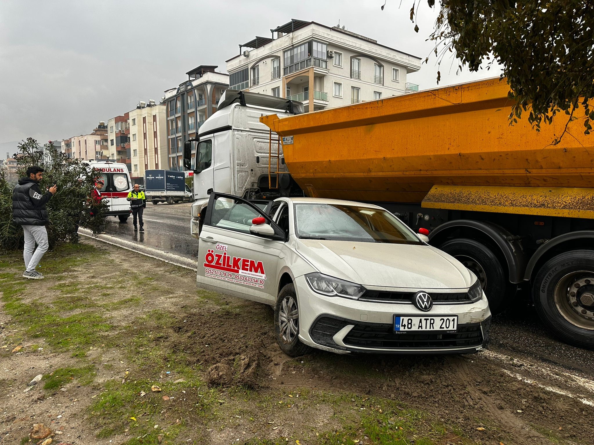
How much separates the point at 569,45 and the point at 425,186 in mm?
3312

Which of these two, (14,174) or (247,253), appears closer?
(247,253)

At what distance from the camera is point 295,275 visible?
11.9 ft

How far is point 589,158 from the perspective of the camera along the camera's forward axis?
4.12 meters

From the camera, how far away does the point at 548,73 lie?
281 centimetres

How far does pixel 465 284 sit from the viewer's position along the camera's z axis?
351 cm

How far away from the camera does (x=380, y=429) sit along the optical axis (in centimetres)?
268

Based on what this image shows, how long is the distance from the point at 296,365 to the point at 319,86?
41.4 m

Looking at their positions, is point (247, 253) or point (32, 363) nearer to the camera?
point (32, 363)

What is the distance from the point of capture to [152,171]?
1458 inches

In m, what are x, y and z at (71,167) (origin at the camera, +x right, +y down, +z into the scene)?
(-5.28, -1.28, 9.90)

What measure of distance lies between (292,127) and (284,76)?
126 ft

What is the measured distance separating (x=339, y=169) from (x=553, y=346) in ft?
12.8

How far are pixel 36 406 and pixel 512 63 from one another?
13.3 feet

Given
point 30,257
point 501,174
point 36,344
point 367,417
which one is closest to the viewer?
point 367,417

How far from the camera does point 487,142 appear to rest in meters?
4.89

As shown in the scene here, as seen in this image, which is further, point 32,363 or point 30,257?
point 30,257

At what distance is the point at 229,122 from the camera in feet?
29.8

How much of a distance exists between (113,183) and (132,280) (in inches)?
449

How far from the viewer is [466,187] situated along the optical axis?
539cm

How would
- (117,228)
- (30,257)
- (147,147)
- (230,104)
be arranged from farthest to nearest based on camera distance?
(147,147), (117,228), (230,104), (30,257)

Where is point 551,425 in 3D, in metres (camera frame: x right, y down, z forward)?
(1.68, 1.34, 2.80)

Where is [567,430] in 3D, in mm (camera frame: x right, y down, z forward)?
(1745, 1342, 2736)
